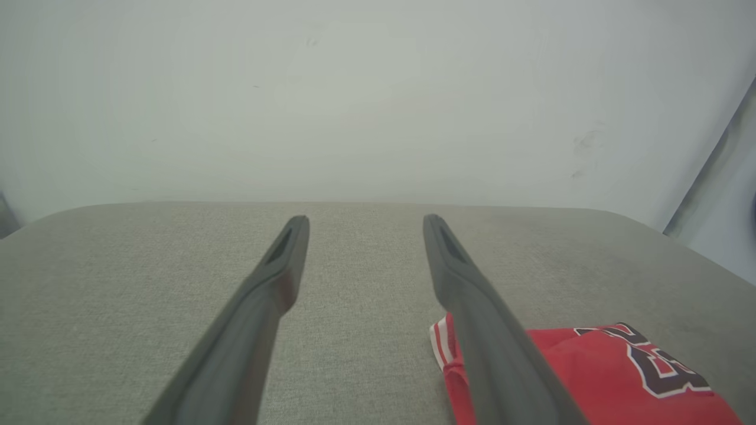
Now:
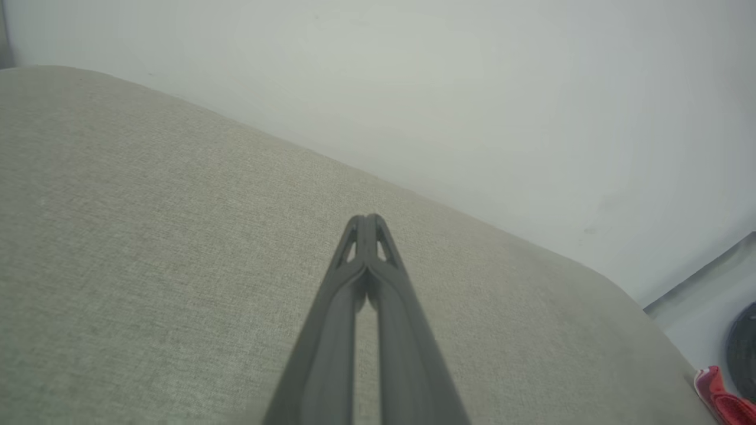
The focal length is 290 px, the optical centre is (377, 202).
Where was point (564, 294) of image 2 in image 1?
[556, 244]
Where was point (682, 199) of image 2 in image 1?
[650, 112]
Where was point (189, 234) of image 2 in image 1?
[197, 312]
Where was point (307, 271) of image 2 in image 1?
[304, 308]
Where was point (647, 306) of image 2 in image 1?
[669, 222]
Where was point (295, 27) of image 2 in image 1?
[240, 104]
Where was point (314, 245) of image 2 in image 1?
[305, 284]
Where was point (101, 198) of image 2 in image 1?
[119, 309]
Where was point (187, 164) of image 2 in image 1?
[182, 256]
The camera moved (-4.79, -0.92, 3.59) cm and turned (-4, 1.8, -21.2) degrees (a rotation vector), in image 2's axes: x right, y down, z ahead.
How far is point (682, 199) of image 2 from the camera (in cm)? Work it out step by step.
Same point in image 1: (650, 112)
Lens distortion: too large to triangulate
Depth by eye ≈ 74.3 cm
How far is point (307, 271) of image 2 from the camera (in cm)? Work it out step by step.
Same point in image 1: (304, 308)
Lens distortion: small
Without the rotation = (304, 308) rotated by (4, -1.8, 21.2) degrees = (266, 252)
Parallax in x = 266 − 307 = -41 px
Pixels from centre = 266 − 377 = -111 px
Depth = (focal length × move right − pixels from centre × move ahead) ÷ parallax = (290 × (-4.79) − (-111) × 3.59) ÷ (-41) = (-1389.1 − (-398.49)) ÷ (-41) = -990.61 ÷ (-41) = 24.2 cm
